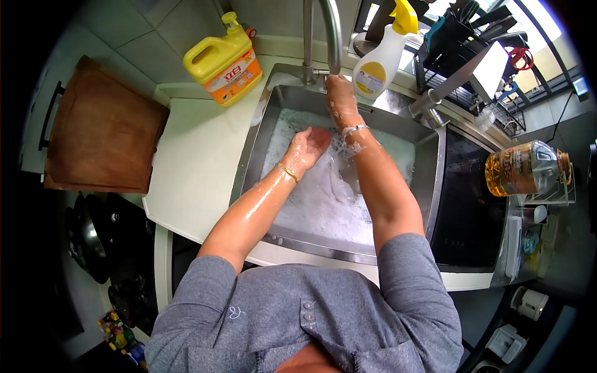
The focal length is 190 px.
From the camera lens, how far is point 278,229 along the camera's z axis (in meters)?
0.534

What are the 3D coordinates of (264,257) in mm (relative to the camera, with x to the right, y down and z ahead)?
(-114, 172, 454)

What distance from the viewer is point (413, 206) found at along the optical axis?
0.270 meters

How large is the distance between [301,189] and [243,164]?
216 millimetres

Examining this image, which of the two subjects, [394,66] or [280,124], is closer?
[394,66]

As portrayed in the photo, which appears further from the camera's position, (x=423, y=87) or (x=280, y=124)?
(x=280, y=124)

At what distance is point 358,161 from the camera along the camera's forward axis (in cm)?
33.5

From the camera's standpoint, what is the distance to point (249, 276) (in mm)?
249

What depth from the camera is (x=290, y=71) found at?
474 millimetres

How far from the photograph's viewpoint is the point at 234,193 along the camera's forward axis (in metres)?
0.457

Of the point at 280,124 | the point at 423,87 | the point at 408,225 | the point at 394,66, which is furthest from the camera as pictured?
the point at 280,124

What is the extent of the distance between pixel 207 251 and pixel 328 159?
462 mm

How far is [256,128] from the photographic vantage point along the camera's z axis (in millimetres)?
465

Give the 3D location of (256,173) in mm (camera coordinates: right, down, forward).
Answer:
(-172, -47, 598)

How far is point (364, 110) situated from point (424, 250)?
0.425 meters

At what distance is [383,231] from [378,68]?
0.334 m

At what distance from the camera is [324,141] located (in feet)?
1.512

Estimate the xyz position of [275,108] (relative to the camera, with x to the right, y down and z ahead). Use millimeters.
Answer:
(-118, -273, 604)

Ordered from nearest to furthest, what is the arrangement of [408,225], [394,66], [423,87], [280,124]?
[408,225] < [394,66] < [423,87] < [280,124]

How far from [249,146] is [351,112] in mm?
262

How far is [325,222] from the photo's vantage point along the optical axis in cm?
60.1

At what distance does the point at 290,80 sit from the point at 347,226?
47.2cm
